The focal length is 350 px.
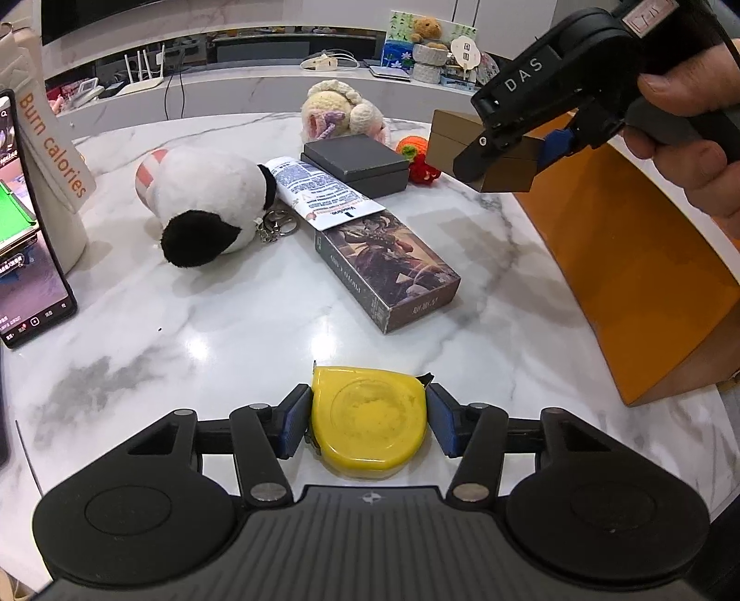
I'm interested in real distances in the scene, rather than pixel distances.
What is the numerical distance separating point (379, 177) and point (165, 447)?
10.29 inches

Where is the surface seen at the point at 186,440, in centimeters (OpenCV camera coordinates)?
(-4.8, 3.4, 7.6)

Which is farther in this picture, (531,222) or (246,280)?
(531,222)

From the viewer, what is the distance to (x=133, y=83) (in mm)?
949

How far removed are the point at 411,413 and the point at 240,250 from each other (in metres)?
0.169

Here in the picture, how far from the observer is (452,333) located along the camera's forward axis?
209mm

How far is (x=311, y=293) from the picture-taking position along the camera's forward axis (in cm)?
21.5

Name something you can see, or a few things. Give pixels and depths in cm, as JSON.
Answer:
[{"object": "card box", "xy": [388, 273], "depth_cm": 20.1}, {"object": "panda plush", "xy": [203, 208], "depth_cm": 18.0}, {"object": "yellow tape measure", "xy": [369, 418], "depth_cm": 13.2}, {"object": "counter", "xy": [221, 333], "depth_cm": 18.7}, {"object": "lotion tube", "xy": [319, 194], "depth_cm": 23.9}]

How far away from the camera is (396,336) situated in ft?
0.661

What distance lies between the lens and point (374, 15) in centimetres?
104.7

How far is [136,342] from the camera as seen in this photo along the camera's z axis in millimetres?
172

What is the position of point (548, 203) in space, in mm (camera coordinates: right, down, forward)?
(166, -100, 284)

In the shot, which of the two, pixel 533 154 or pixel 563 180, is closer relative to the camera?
pixel 533 154

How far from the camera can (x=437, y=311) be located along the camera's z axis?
21.9 cm

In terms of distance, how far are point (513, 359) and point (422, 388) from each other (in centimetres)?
8.7

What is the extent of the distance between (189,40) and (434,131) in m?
1.495

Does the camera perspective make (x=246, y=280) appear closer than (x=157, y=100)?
Yes

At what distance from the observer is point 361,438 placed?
0.125 meters
